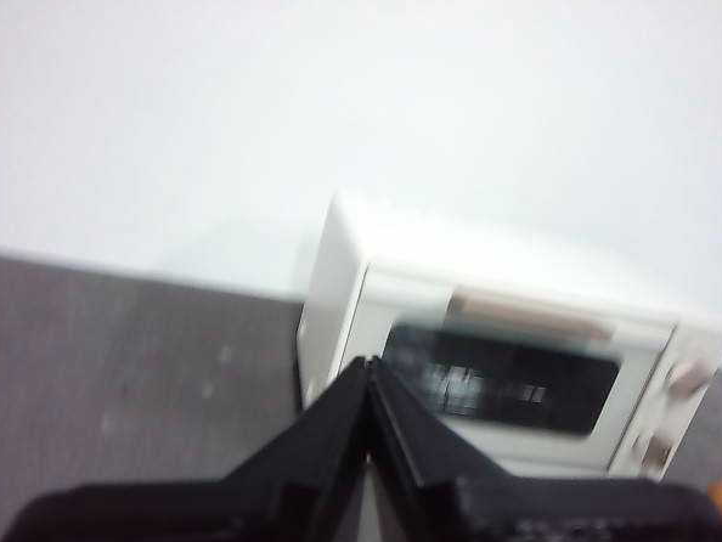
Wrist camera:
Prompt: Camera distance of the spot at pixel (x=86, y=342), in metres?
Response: Roughly 0.581 m from the viewpoint.

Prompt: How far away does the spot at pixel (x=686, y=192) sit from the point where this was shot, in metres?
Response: Estimated at 0.910 m.

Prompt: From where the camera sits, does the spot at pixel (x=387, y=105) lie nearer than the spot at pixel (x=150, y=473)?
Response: No.

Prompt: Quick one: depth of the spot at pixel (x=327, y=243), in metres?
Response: Approximately 0.567 m.

